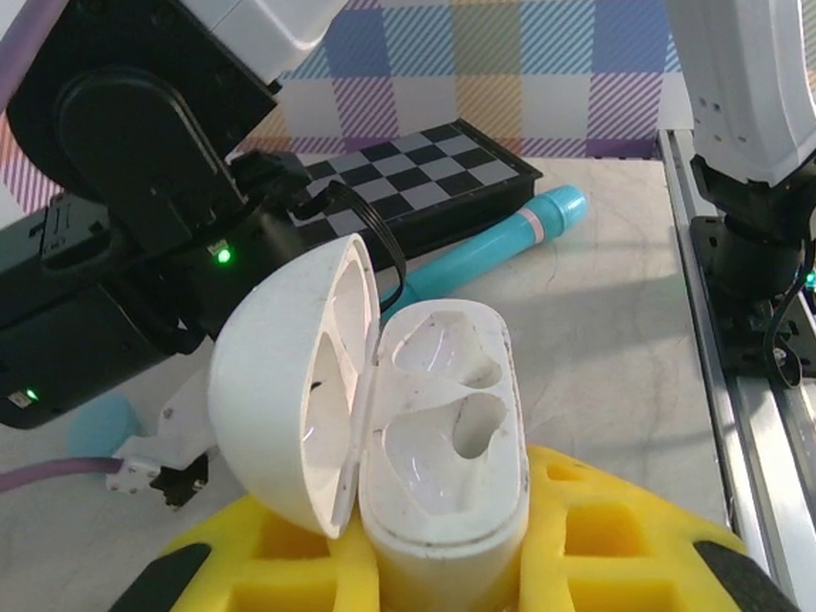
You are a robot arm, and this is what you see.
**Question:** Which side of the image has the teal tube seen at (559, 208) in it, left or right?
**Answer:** Right

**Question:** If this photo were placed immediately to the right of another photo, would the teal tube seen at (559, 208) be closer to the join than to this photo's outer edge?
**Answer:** No

